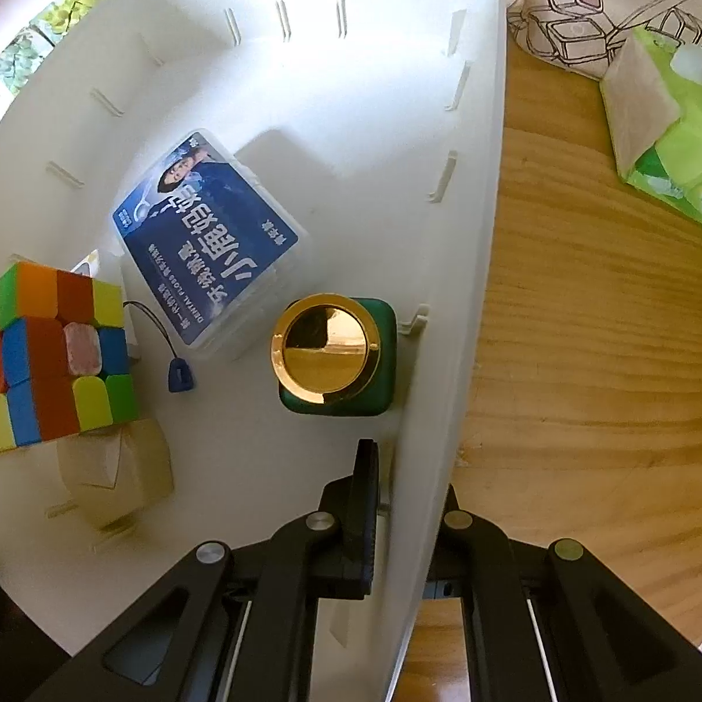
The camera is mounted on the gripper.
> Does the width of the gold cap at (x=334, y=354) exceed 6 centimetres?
no
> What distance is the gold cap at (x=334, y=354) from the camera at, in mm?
about 106 millimetres
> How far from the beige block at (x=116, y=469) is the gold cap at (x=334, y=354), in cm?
about 10.5 centimetres
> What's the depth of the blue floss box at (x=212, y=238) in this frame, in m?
about 0.110 metres
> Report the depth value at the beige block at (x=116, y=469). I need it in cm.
about 10.9 centimetres
